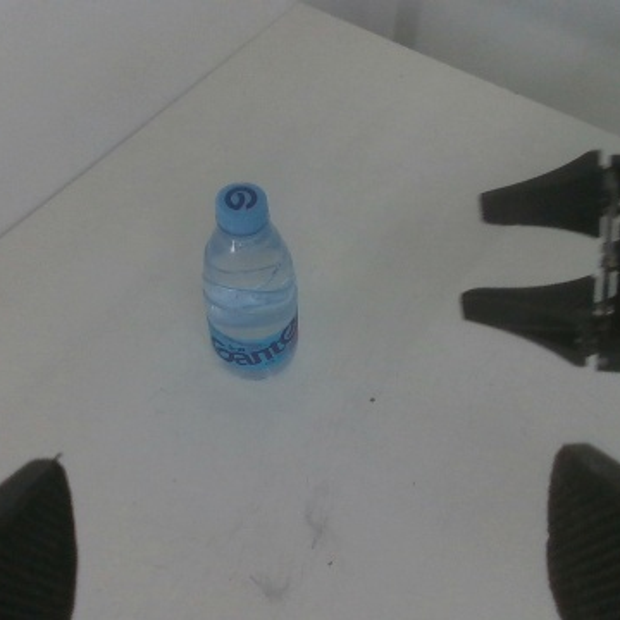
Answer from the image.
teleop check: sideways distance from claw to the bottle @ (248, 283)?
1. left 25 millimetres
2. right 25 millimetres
1
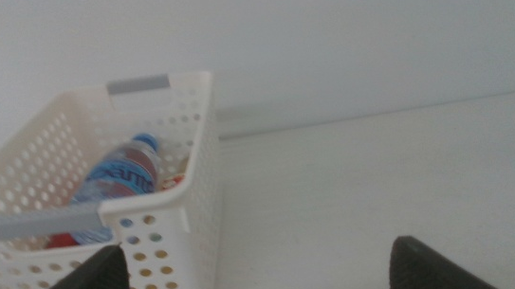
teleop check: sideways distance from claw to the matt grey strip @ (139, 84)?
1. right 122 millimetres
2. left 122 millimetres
2
